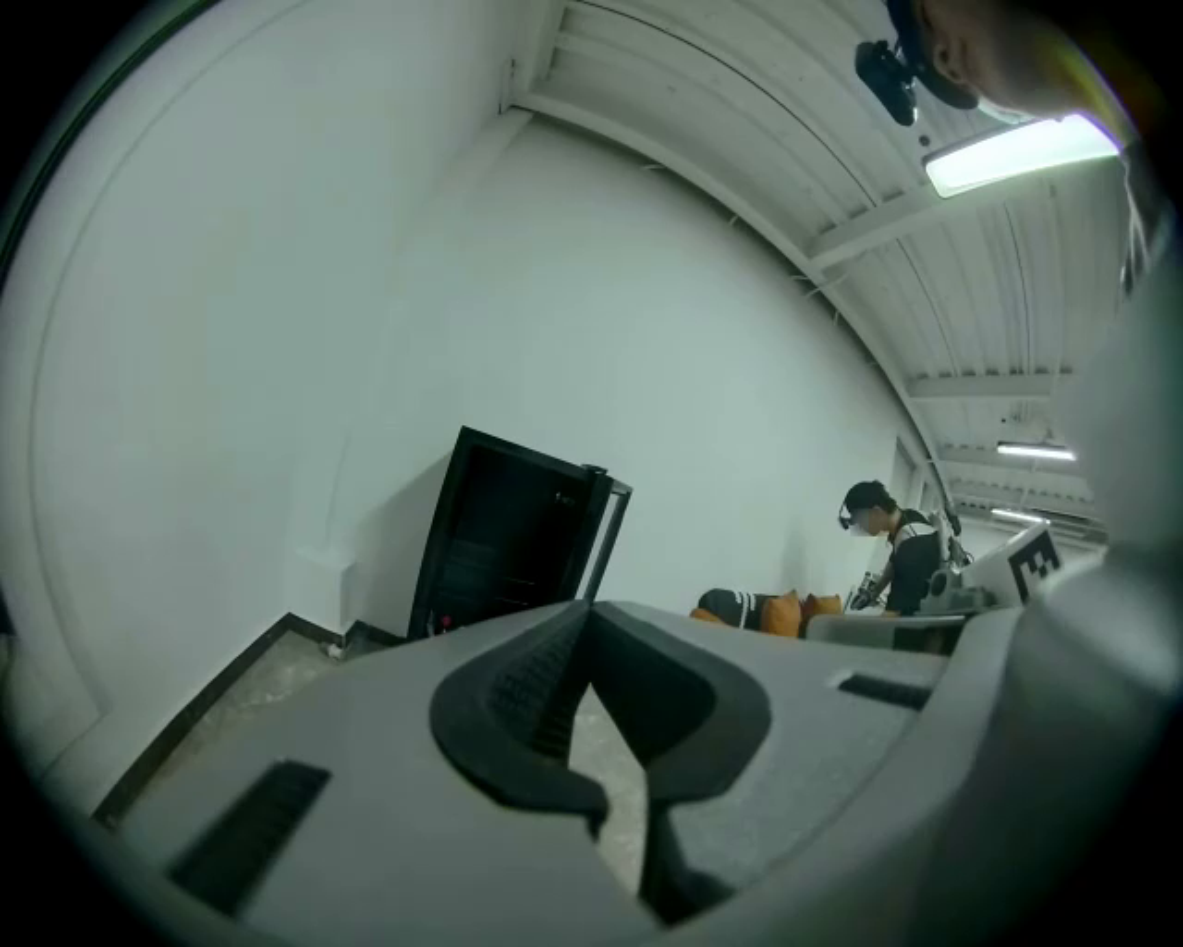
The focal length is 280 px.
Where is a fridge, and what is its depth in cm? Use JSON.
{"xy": [511, 539], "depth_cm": 97.6}
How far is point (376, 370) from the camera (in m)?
0.866
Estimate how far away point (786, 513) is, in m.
1.517
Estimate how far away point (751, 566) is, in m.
1.464
